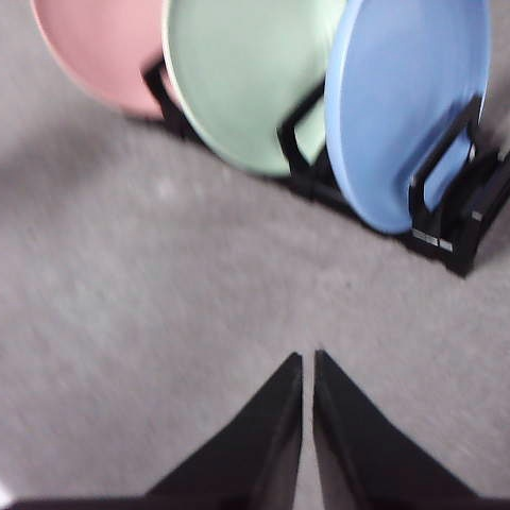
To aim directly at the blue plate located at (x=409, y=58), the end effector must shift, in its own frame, up.
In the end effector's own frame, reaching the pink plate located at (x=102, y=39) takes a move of 7.6 in left, 3.8 in up and 15.5 in forward.
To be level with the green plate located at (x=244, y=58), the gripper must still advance 13.5 in.
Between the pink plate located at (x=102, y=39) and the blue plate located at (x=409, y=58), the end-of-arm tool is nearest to the blue plate.
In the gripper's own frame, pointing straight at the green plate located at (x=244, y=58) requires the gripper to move up.
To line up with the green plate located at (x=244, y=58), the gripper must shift left.
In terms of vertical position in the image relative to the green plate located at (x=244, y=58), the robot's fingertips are further down.
